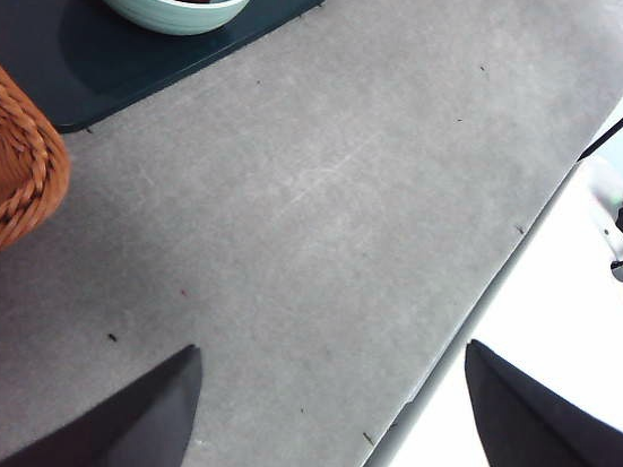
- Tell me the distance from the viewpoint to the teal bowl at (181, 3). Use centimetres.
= 29.7
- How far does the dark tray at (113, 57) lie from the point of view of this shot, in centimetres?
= 32.7
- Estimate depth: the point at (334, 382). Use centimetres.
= 31.4
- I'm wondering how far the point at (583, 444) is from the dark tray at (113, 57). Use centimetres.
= 33.2
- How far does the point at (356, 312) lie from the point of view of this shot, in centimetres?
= 33.6
